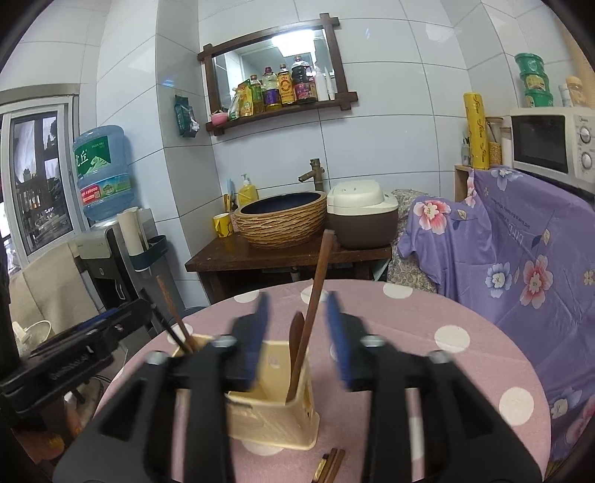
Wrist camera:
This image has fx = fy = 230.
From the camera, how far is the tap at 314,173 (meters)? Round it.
Its depth is about 1.01 meters.
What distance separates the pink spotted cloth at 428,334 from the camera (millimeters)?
It's roughly 337 millimeters from the lens.
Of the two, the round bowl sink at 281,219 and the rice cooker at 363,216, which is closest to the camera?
Closer: the rice cooker
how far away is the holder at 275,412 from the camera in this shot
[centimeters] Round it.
I'd estimate 15 centimeters.
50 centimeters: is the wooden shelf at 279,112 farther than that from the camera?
yes
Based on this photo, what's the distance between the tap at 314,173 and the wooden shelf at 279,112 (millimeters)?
It's about 339 millimeters.
